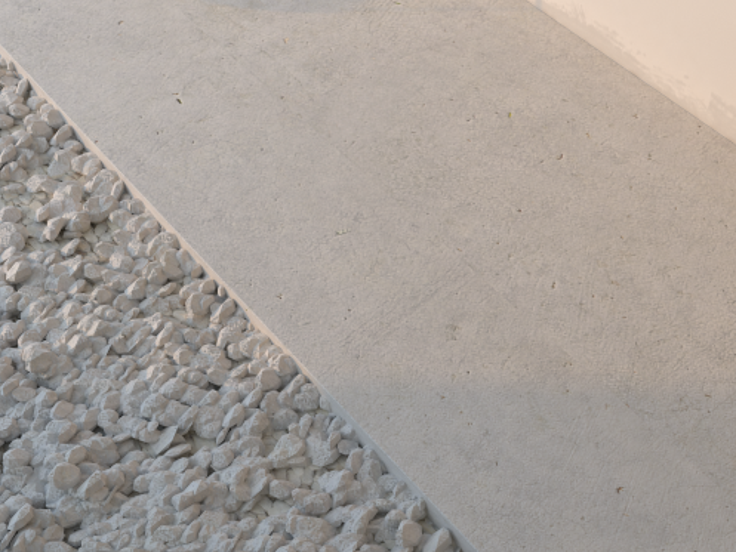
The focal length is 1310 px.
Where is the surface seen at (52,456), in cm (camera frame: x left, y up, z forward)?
(53, -30, 217)

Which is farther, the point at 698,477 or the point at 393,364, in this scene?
the point at 393,364

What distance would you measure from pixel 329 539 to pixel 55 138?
1.19 meters

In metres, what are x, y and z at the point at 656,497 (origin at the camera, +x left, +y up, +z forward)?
(-0.47, -0.36, 2.12)

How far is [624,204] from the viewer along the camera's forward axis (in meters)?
2.64

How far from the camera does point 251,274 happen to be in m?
2.51

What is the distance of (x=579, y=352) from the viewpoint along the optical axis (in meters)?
2.35

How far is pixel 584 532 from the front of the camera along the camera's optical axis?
2.07 m

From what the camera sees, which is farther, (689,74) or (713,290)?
(689,74)

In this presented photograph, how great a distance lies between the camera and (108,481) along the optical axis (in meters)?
2.17

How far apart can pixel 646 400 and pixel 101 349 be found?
99 cm

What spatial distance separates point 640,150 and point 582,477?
34.6 inches

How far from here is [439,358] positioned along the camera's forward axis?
235cm

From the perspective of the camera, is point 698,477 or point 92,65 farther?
point 92,65

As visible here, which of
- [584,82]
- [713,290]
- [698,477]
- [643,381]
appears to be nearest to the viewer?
[698,477]

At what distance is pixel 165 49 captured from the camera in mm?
3040

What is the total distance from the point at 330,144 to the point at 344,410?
2.40ft

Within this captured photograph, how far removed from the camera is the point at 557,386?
2.30 meters

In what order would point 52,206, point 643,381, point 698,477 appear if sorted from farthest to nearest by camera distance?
point 52,206
point 643,381
point 698,477

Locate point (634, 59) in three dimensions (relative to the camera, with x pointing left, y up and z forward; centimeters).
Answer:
(-59, 47, 293)

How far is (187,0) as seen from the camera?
3.18 metres

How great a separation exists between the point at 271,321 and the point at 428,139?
0.61m

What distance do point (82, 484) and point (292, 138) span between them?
96 cm
